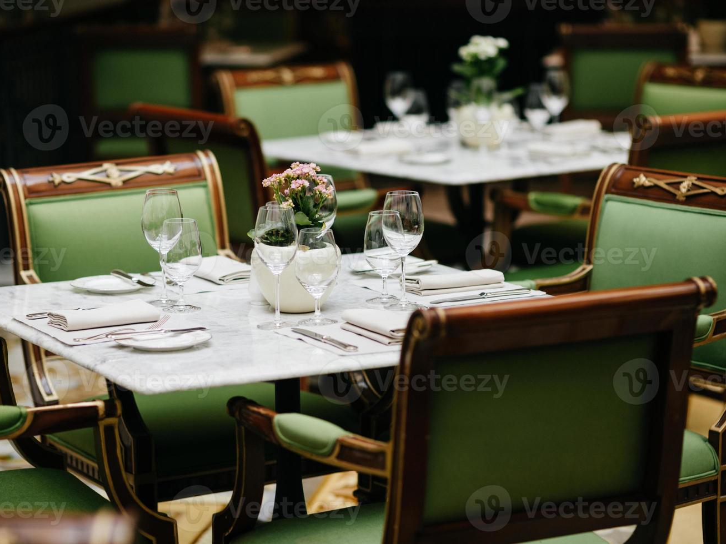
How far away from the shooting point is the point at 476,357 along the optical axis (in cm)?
258

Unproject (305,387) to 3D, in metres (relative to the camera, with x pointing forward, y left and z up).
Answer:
(5.37, 0.16, -0.32)

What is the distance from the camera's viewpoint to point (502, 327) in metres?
2.52

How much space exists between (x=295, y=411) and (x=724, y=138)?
2.71 m

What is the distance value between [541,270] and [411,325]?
140 inches

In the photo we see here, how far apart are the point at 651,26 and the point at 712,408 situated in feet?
11.3

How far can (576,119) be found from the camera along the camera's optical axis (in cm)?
948

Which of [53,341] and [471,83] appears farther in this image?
[471,83]

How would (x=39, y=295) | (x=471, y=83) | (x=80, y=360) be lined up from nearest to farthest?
1. (x=80, y=360)
2. (x=39, y=295)
3. (x=471, y=83)

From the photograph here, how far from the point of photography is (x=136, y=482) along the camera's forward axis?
3690mm

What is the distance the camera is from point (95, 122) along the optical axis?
1011cm

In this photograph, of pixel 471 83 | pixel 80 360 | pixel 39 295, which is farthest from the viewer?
pixel 471 83

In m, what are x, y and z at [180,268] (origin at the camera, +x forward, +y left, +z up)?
(3.72, 0.35, 0.01)

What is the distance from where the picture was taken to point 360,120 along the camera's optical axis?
8799mm

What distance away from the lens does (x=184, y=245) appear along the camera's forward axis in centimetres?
372

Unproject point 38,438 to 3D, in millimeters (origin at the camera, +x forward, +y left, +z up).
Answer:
(4443, 732, -375)

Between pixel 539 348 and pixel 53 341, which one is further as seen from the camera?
pixel 53 341

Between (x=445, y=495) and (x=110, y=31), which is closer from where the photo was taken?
(x=445, y=495)

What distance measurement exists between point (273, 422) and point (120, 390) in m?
0.89

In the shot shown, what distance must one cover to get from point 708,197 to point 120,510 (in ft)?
5.67

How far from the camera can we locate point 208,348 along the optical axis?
328 centimetres

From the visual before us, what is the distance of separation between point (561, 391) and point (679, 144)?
10.7 feet

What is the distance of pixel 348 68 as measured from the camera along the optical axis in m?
8.66
